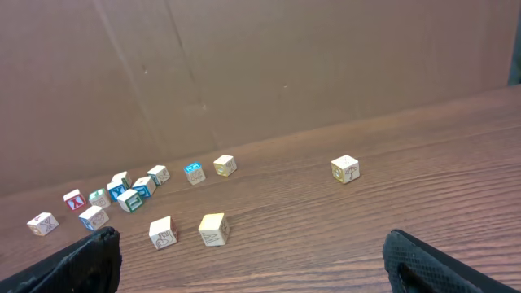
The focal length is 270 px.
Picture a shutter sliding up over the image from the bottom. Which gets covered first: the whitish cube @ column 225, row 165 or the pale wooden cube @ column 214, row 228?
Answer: the pale wooden cube
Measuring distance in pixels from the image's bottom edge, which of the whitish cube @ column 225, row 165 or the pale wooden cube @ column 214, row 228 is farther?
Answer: the whitish cube
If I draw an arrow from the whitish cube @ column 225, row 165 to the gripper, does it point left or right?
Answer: right
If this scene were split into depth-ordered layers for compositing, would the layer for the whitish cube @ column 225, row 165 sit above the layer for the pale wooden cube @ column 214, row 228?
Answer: no
